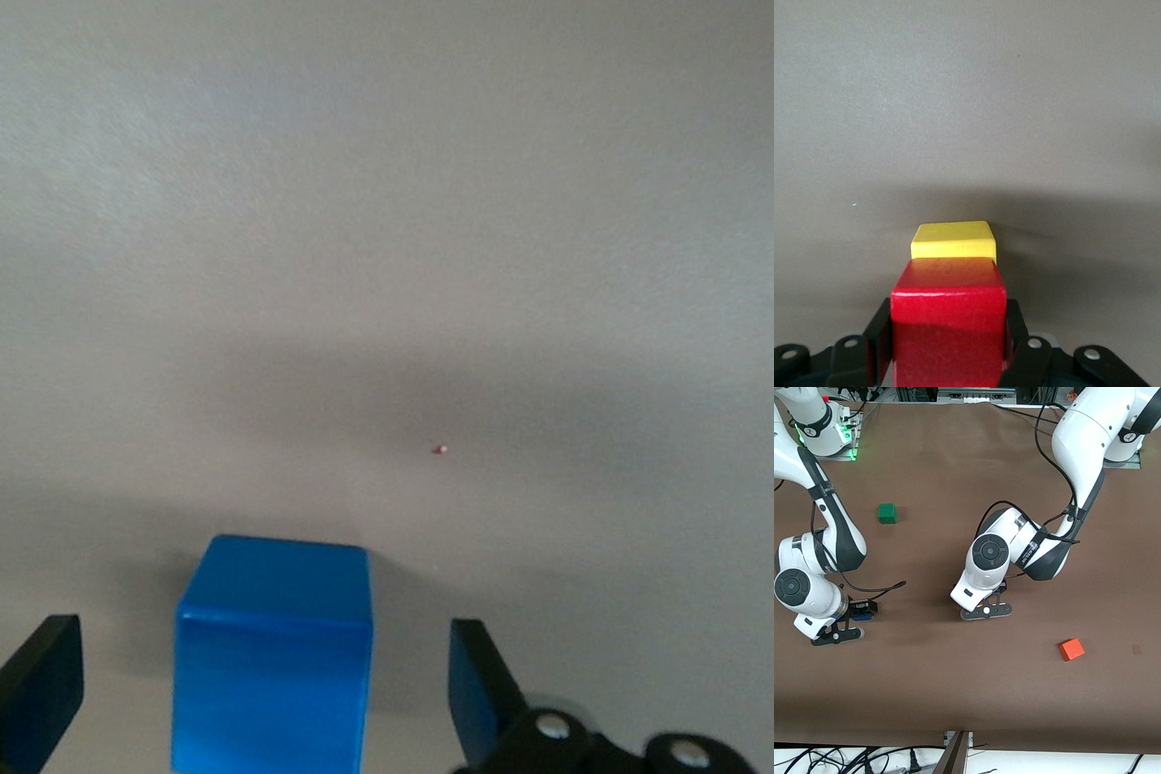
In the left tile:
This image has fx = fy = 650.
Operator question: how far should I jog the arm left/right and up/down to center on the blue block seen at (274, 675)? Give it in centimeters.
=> 0.0 right, 0.8 down
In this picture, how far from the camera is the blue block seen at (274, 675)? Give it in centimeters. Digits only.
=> 16.1
